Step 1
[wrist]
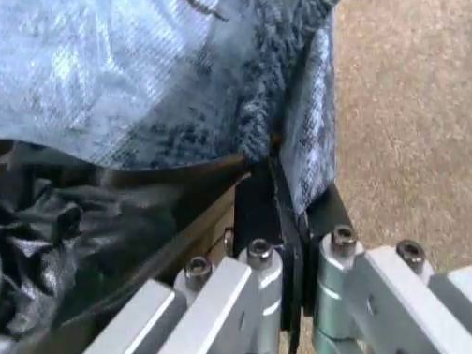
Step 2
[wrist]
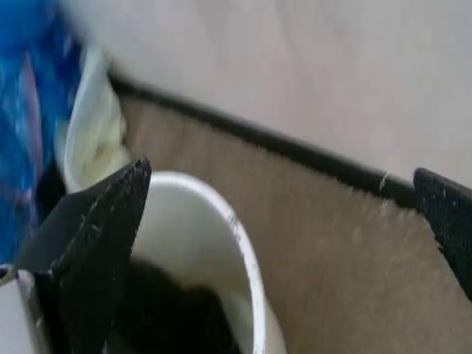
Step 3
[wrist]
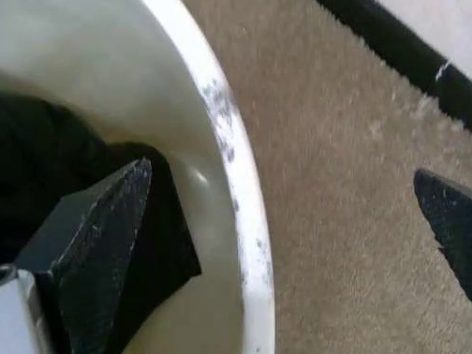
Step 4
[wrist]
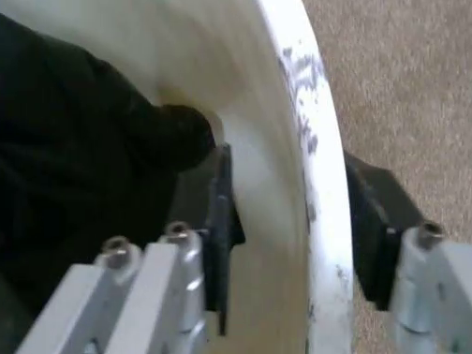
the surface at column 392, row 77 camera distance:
12.6 inches
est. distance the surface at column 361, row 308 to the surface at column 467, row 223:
4.8 inches
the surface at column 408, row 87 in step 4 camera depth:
12.4 inches
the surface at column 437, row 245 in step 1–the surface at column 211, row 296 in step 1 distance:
10.5 inches
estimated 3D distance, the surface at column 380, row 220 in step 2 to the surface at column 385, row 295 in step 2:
3.7 inches
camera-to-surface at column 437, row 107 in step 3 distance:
13.8 inches
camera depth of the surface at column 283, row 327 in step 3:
13.8 inches
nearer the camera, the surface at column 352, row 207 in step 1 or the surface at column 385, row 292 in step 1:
The surface at column 385, row 292 in step 1
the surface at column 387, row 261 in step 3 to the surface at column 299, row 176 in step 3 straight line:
4.9 inches
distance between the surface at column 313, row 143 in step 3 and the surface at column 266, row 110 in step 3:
2.6 inches
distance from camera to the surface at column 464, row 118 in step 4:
11.8 inches
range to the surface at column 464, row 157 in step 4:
11.7 inches
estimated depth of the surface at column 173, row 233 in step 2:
15.7 inches
